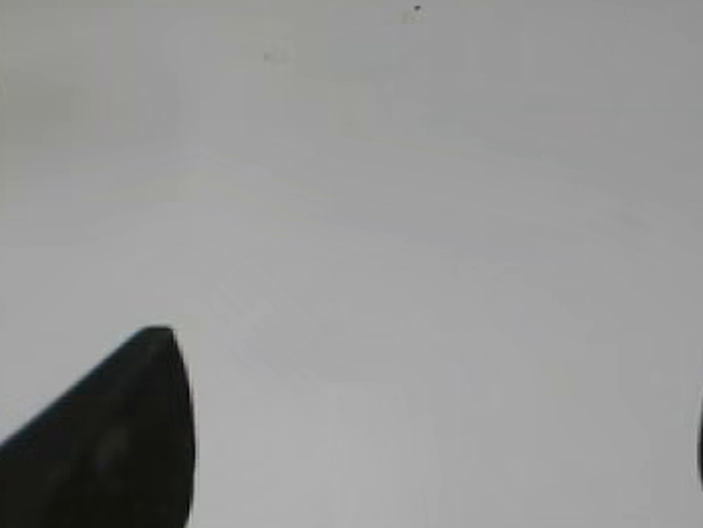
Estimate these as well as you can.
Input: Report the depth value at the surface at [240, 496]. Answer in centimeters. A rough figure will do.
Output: It's about 36 cm away.
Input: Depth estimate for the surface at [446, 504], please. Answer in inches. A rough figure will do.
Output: I'd estimate 13 in.
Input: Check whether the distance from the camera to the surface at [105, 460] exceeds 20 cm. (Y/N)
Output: N
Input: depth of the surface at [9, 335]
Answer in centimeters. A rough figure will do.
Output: I'd say 41 cm.
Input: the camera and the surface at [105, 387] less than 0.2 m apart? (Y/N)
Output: Y
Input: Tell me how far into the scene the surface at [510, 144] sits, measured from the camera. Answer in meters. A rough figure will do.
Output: The surface at [510, 144] sits about 0.42 m away.
